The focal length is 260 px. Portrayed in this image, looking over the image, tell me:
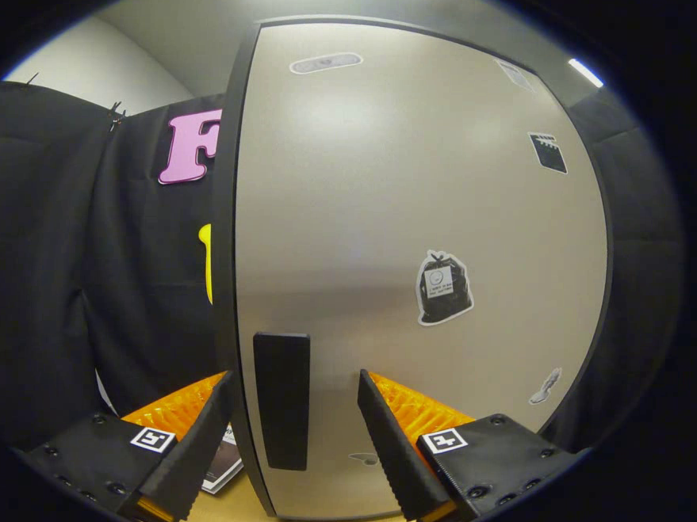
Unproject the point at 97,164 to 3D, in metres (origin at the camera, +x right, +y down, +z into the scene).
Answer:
(-0.842, -0.414, 0.492)

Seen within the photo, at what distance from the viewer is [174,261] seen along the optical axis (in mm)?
626

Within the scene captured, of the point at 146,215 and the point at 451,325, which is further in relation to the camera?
the point at 146,215

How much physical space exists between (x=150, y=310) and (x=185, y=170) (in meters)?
0.52

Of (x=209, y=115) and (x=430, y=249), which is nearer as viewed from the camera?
(x=430, y=249)

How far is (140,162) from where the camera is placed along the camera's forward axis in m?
0.57

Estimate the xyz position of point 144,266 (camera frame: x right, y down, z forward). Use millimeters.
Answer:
(-601, 13, 579)

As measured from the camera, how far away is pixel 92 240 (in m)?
0.50

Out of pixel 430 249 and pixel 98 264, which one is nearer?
pixel 430 249

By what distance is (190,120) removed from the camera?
2.071ft

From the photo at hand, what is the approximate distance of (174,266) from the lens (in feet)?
2.05

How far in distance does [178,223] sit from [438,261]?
0.75 meters

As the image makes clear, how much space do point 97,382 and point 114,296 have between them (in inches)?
16.77

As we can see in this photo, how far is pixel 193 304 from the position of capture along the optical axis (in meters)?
0.65

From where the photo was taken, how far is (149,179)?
0.59 meters

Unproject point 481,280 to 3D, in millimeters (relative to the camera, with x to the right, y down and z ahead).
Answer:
(96, 15, 163)

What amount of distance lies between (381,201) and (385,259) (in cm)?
4.1

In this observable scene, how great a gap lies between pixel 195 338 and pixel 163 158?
689mm

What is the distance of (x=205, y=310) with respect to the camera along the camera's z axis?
2.166ft

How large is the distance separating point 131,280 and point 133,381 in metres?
0.43

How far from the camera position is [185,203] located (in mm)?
642
